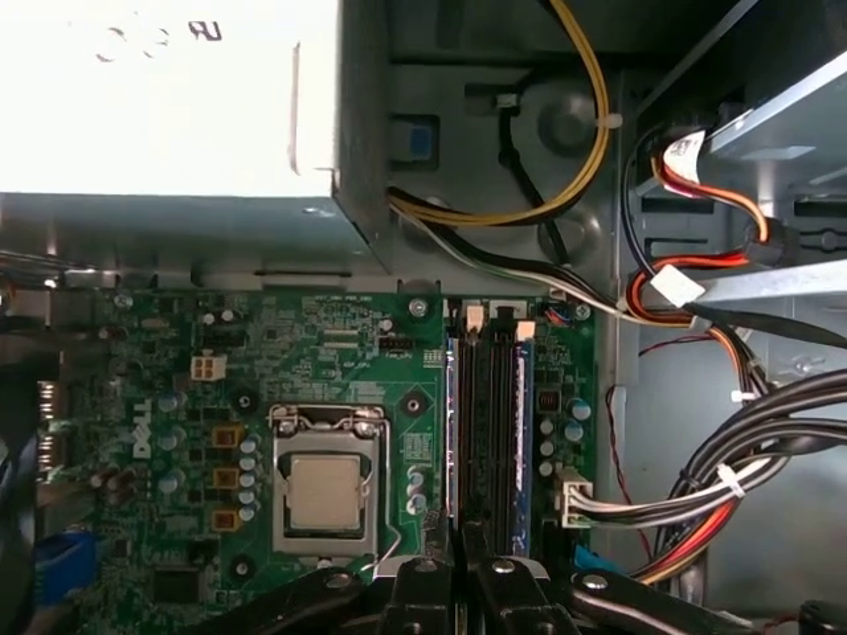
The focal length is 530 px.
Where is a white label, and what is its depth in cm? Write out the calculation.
Position in the image: (671, 283)
Opposite edges: (659, 272), (694, 301)
Size in pixels = √((694 - 659)² + (301 - 272)²) = 45 px
Actual size ≈ 1.4 cm
Distance = focal length · actual size / size in pixels = 530 · 1.4 / 45 = 16.5 cm
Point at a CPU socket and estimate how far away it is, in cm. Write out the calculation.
Position in the image: (327, 446)
Opposite edges: (329, 406), (329, 556)
Size in pixels = 556 - 406 = 150 px
Actual size ≈ 6.5 cm
Distance = focal length · actual size / size in pixels = 530 · 6.5 / 150 = 23.0 cm
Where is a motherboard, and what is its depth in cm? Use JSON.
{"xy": [266, 437], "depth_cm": 23.1}
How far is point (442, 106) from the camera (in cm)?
24.3
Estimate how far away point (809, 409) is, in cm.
16.8
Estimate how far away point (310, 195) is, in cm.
9.2
